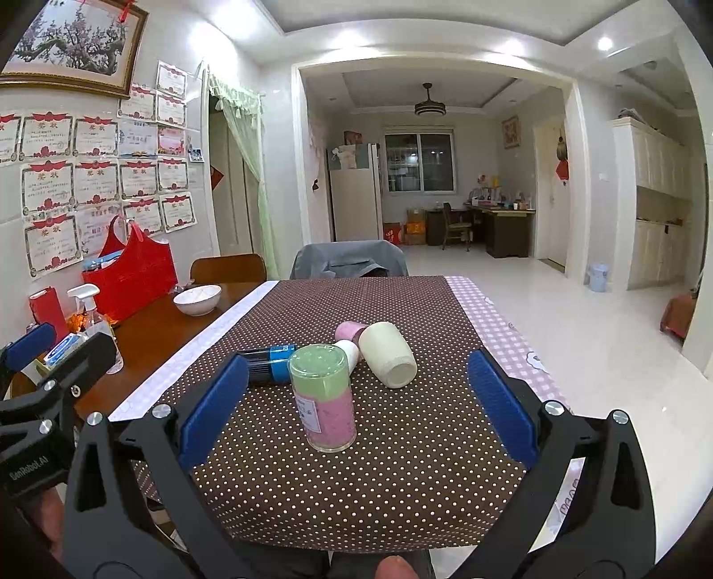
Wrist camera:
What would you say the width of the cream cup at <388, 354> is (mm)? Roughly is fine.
70 millimetres.
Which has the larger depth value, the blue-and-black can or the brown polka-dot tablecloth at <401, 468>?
The blue-and-black can.
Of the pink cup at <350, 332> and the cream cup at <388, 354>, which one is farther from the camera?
The pink cup.
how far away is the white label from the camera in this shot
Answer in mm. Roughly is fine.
278 millimetres.
